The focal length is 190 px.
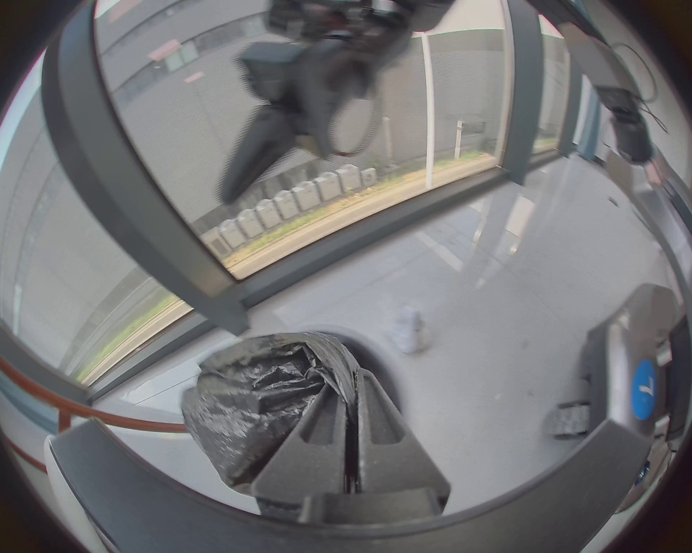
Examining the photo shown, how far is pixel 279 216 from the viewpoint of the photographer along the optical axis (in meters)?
0.534

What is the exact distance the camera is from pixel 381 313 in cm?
49.1

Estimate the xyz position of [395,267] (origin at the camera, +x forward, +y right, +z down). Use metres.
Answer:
(0.572, 0.154, -0.033)

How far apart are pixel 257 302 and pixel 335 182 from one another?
46.4 centimetres

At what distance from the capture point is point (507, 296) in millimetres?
429

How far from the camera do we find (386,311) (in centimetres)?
49.0

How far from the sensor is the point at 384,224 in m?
0.616

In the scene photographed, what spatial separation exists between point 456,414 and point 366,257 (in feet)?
1.651

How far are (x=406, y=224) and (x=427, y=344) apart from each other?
43.0 centimetres

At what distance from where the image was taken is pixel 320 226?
0.619 meters

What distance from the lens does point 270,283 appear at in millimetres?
559

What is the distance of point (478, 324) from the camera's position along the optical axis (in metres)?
0.410

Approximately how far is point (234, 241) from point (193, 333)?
14.65 inches

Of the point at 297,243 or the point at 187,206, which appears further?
the point at 297,243

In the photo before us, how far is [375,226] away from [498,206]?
588 millimetres

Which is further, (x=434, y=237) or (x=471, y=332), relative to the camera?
(x=434, y=237)

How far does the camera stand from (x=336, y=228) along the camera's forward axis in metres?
0.645

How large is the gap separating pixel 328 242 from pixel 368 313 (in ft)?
0.886

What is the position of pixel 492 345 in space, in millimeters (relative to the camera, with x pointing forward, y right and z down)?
(370, 357, 167)

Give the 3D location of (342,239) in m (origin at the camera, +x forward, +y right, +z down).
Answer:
(0.612, -0.014, -0.127)

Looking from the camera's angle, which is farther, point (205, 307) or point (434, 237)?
point (434, 237)
